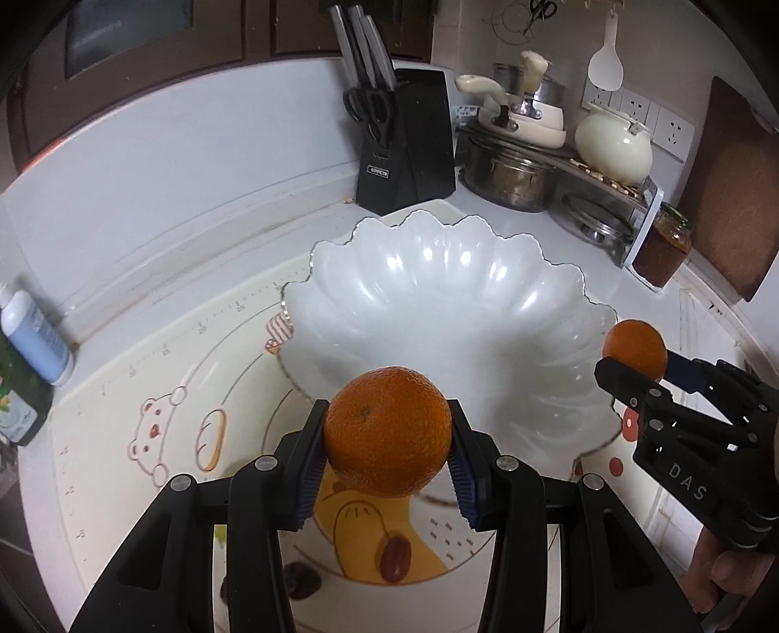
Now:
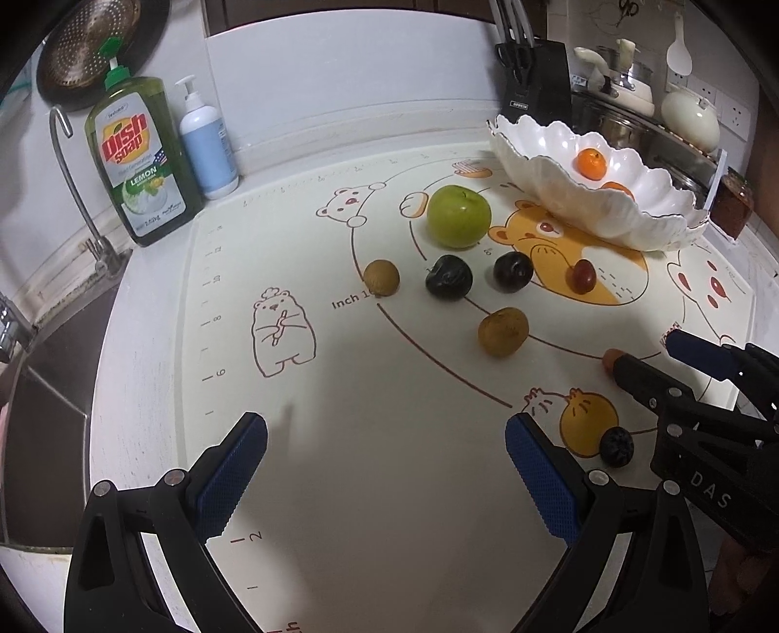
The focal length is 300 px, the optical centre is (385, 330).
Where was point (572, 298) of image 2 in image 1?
[379, 584]
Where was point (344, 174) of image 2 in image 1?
[152, 363]
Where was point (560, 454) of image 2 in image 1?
on the gripper
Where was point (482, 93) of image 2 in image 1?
[335, 157]
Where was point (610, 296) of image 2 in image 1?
[438, 563]
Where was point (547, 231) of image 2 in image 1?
hidden
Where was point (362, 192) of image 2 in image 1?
[164, 410]
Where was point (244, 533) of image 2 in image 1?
out of view
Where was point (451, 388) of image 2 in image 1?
out of view
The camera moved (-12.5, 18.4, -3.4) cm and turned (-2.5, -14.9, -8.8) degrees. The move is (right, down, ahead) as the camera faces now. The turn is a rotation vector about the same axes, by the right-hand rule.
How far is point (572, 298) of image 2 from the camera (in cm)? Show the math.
Match in image 1: (379, 584)
Lens distortion: too large to triangulate
Depth: about 18.4 cm
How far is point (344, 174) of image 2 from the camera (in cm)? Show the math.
Match in image 1: (152, 363)
Lens distortion: too large to triangulate
Depth: about 33.4 cm
